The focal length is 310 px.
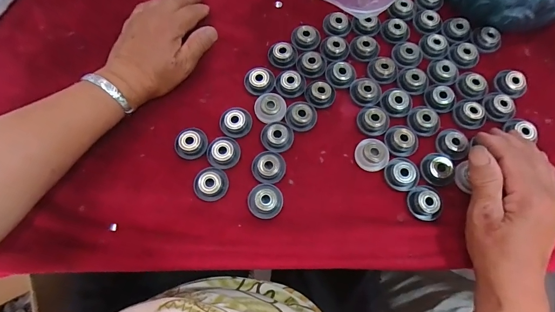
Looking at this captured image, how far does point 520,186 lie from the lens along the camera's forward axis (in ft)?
0.81

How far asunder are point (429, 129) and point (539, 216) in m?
0.12

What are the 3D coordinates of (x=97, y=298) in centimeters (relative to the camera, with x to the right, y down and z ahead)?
(-23.3, 18.5, 39.9)

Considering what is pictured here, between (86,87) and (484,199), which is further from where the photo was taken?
(86,87)

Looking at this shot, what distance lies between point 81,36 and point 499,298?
0.51 meters

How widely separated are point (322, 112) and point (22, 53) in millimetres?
359

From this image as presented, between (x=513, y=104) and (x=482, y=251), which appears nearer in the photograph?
(x=482, y=251)

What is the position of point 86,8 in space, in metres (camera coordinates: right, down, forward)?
(-0.242, -0.186, 0.388)

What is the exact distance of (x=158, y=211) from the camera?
30.3 centimetres

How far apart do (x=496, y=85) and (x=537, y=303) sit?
0.22 meters

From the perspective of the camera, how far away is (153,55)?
0.31 meters

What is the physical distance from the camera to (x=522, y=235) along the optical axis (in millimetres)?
236

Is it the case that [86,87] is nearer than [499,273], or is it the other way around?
[499,273]

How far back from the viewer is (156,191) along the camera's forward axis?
1.012ft

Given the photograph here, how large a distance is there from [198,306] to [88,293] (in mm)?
229

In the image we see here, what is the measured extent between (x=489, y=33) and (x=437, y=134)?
0.15m

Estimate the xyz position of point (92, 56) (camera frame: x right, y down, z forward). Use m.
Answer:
(-0.217, -0.116, 0.360)

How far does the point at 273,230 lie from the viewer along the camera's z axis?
29.2cm

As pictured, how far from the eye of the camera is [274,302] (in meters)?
0.32

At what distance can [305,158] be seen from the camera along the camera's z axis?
316 mm

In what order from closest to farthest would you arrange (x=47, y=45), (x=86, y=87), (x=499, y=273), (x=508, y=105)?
(x=499, y=273)
(x=86, y=87)
(x=508, y=105)
(x=47, y=45)

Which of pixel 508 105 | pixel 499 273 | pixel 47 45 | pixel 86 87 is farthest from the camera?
pixel 47 45

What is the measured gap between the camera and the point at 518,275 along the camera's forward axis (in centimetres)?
23.6
